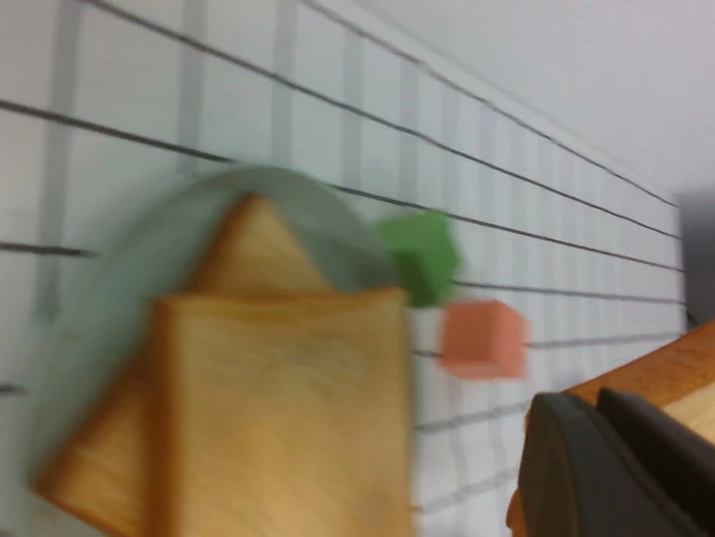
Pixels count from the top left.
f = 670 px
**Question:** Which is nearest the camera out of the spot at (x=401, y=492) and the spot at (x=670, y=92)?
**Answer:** the spot at (x=401, y=492)

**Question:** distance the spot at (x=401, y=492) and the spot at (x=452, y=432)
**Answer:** 11.9 centimetres

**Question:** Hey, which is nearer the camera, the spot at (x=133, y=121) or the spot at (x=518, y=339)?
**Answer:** the spot at (x=133, y=121)

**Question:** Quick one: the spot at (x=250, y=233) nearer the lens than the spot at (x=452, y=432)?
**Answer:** yes

